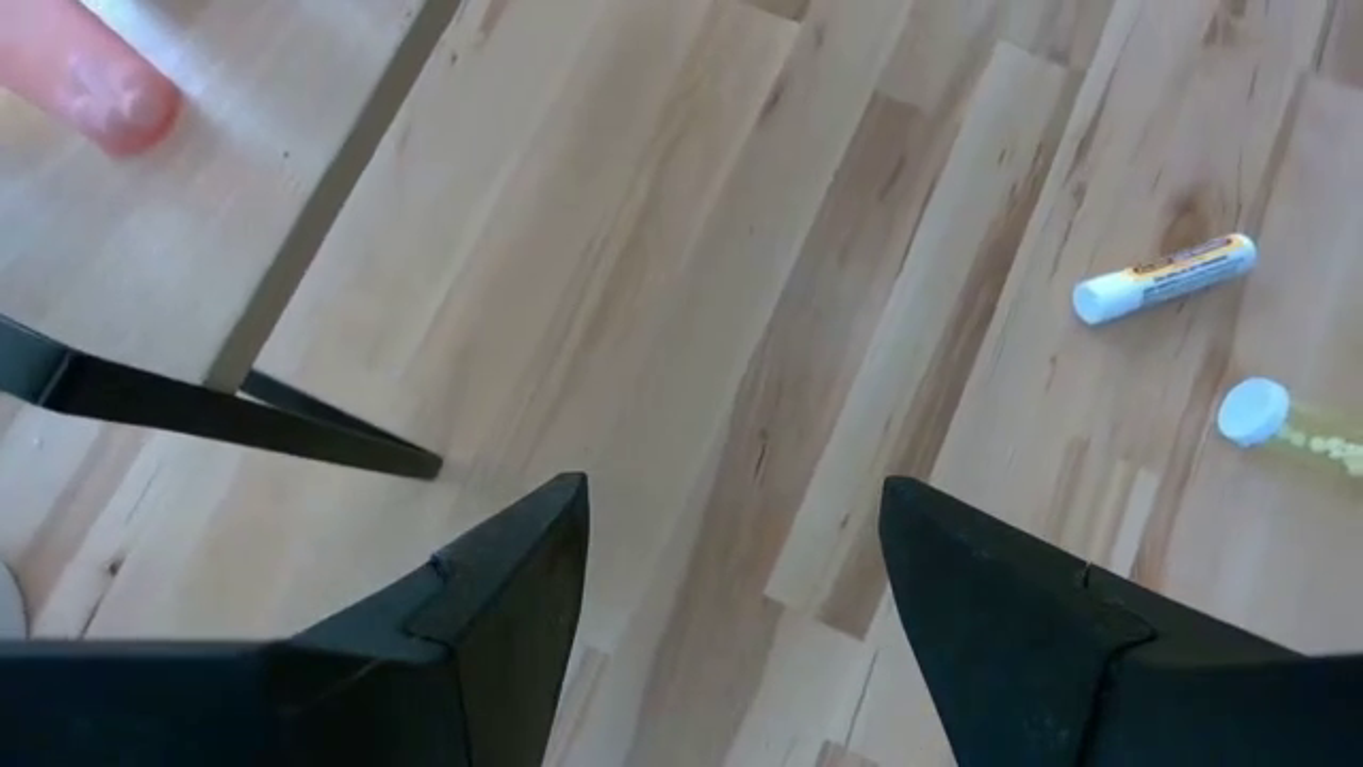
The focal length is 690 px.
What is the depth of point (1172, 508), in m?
0.279
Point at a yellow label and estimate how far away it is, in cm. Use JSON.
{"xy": [1223, 246], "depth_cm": 28.4}
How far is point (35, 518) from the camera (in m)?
0.288
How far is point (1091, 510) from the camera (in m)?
0.280
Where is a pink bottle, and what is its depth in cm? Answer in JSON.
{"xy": [73, 67], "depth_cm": 14.5}
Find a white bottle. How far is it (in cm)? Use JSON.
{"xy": [1142, 286], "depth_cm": 28.1}
